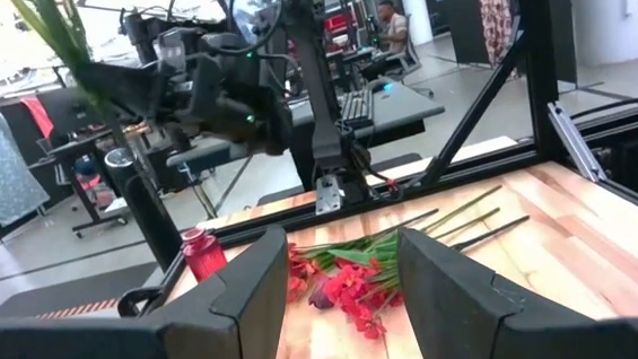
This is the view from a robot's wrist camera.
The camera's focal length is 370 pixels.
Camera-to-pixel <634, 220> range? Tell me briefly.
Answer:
Somewhere near 0.47 m.
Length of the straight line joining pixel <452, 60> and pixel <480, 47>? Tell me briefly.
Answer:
My estimate is 0.45 m.
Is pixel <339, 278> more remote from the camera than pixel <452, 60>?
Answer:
no
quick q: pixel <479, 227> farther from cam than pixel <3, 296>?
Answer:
no
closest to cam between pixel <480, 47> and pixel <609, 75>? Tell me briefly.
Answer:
Pixel <609, 75> is closest.
